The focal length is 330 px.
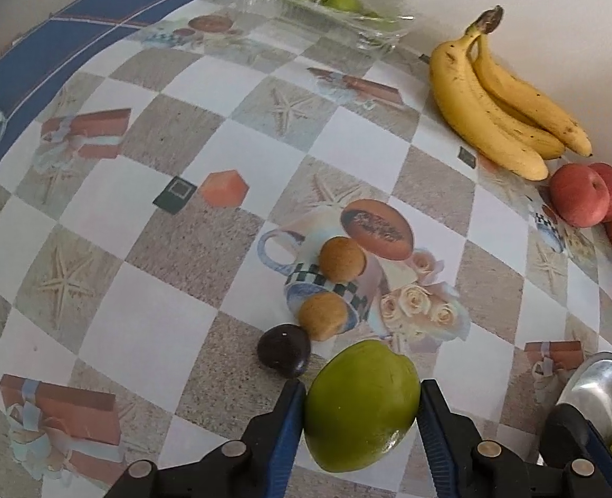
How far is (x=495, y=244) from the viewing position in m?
0.229

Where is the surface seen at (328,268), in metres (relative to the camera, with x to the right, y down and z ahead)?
(0.012, 0.011, 0.176)

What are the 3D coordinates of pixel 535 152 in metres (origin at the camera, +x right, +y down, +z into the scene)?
(0.222, -0.108, 0.257)

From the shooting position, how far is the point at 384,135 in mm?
248

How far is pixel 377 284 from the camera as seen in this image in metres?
0.195

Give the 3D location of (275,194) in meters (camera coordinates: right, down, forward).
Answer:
(-0.020, -0.035, 0.206)

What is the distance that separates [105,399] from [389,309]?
0.174 metres

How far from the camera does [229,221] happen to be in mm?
192

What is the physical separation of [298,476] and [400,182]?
20.5 cm

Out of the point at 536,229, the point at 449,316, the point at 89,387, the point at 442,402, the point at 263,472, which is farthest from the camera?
the point at 536,229

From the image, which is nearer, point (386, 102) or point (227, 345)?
point (227, 345)

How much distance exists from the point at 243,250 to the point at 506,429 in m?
0.215

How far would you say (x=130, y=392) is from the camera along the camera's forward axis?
0.141 m

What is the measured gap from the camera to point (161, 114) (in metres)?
0.214

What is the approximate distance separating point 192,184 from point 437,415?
185mm

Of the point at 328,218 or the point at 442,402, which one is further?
the point at 328,218

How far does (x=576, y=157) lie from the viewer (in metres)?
0.316

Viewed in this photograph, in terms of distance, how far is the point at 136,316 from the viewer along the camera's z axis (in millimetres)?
159

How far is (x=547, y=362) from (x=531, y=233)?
0.393 ft

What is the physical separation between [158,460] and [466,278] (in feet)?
0.748

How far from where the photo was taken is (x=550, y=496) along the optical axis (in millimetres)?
43

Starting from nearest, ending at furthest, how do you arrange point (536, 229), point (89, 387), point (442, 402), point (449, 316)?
point (442, 402), point (89, 387), point (449, 316), point (536, 229)

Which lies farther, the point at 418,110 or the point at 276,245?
the point at 418,110
